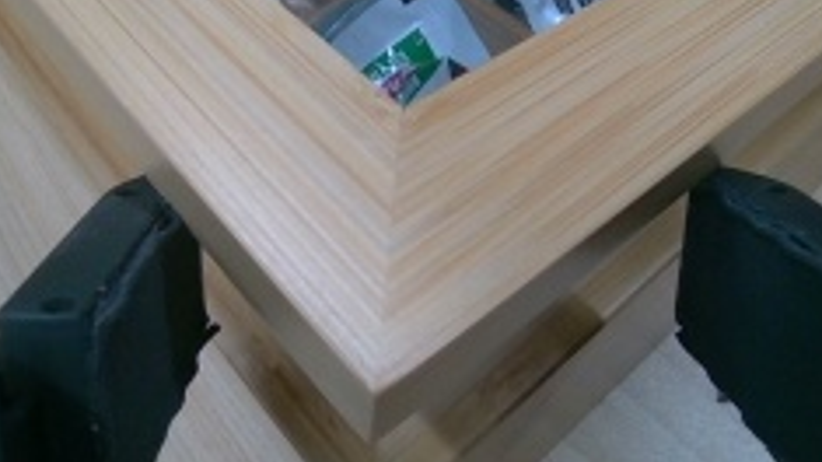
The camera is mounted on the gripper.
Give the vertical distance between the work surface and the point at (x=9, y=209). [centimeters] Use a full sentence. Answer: The point at (x=9, y=209) is 0.0 centimetres above the work surface.
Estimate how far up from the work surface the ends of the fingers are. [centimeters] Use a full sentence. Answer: To bring its tips level with the work surface, the hand must descend 8.7 centimetres.
